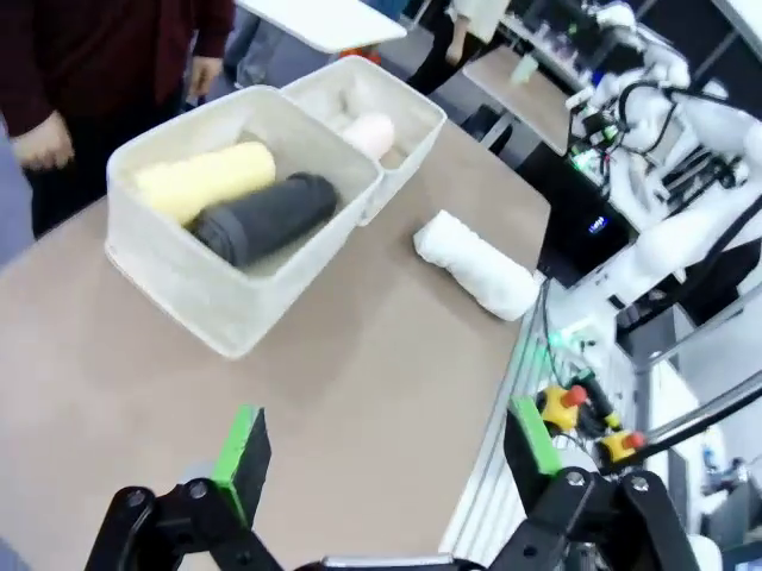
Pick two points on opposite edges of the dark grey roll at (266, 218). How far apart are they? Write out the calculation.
True size: about 7.4 cm
Opposite edges: (256, 191), (278, 248)
Apparent size = sqrt((278 - 256)^2 + (248 - 191)^2) = 61 px
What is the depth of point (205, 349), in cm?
44.0
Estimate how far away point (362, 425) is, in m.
0.48
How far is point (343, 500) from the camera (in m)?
0.42
